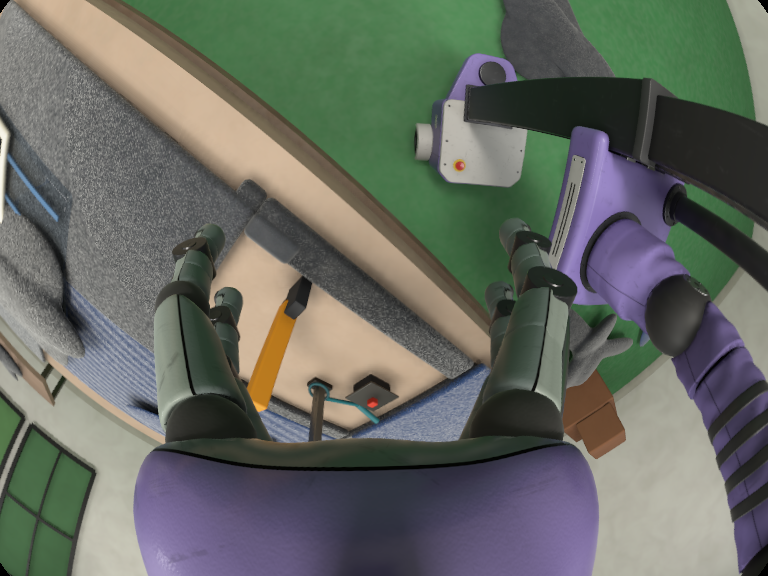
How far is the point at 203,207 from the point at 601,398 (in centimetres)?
284.0

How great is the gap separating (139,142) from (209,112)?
0.454 feet

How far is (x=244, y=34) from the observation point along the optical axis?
0.734m

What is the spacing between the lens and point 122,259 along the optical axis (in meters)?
0.421

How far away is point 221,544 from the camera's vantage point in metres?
0.019

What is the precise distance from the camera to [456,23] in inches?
30.53

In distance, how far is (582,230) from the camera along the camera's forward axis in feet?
1.167

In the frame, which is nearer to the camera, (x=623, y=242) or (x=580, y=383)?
(x=623, y=242)

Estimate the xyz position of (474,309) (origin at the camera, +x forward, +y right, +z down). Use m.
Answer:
(0.702, 0.232, 0.055)

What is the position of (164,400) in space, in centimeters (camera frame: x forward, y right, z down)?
(4.0, -4.2, 2.1)

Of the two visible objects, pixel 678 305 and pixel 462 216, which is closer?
pixel 678 305

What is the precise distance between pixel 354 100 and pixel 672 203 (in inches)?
43.25

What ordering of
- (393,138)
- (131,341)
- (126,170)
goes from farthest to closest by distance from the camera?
(393,138)
(131,341)
(126,170)

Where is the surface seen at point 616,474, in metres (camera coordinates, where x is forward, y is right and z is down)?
(2.066, 2.791, 2.239)

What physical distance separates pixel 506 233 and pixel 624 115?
35.8 centimetres

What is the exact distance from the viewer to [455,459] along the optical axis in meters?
0.033

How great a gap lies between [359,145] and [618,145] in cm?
100.3

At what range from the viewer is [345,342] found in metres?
0.626

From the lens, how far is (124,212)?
36.8cm

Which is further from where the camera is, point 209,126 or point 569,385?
point 569,385

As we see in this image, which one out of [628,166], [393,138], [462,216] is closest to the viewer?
[628,166]

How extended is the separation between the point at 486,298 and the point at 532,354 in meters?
0.096

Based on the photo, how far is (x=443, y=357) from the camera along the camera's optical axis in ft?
2.104
